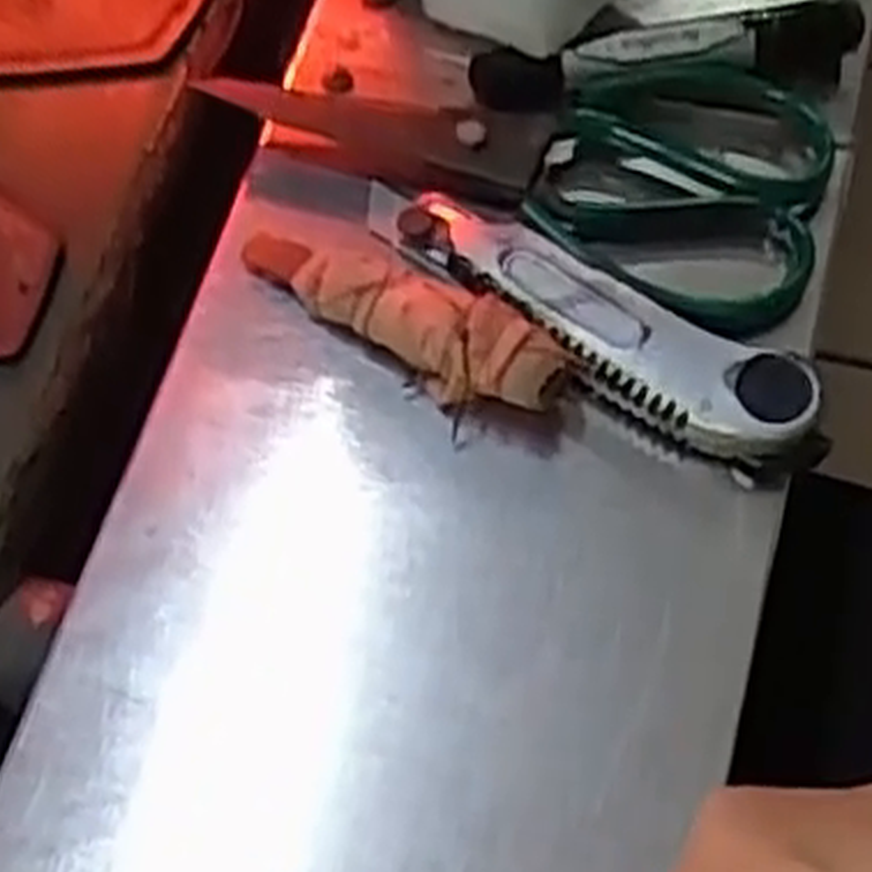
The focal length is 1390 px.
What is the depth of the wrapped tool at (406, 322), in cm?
43.5
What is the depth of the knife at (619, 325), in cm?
43.7
